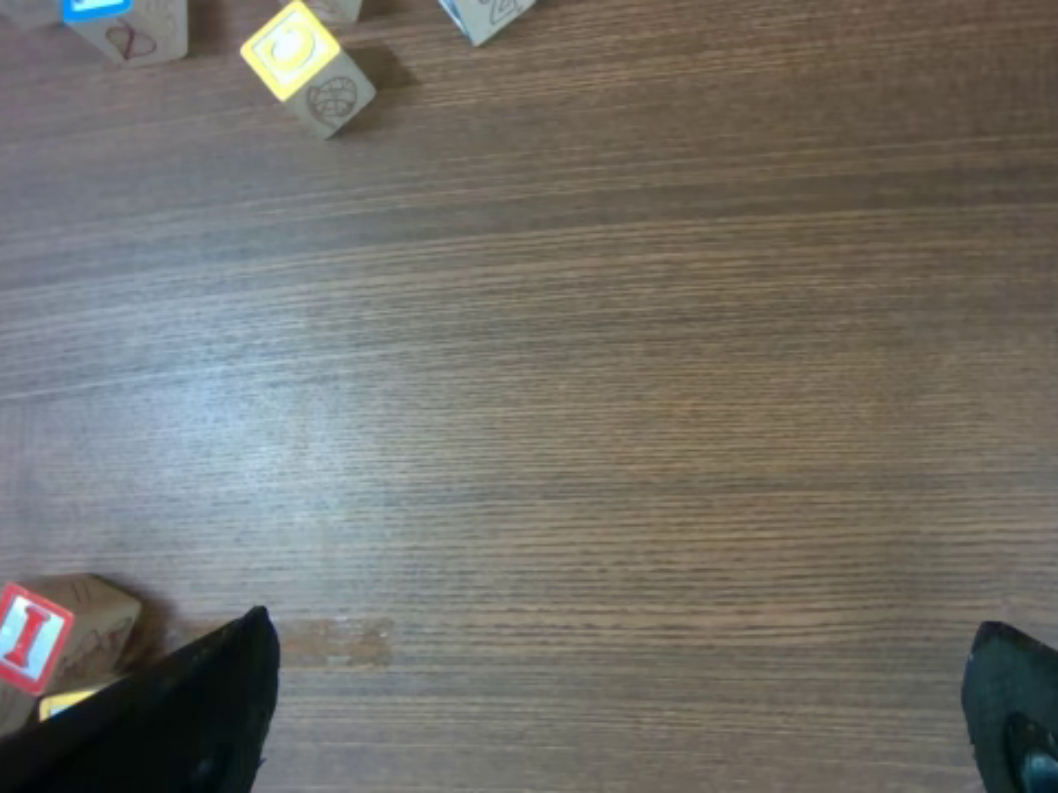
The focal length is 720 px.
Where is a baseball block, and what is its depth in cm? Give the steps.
Pixel: (303, 64)
Edge pixels: (277, 98), (338, 45)
Span in the image = √((338 - 277)² + (98 - 45)²) = 81 px
Real span ≈ 3.0 cm
Depth = focal length × real span / span in the image = 720 × 3.0 / 81 = 26.7 cm
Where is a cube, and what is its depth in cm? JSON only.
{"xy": [58, 631], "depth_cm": 24.0}
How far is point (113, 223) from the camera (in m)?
0.294
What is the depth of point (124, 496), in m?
0.277
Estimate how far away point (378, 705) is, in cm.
25.4
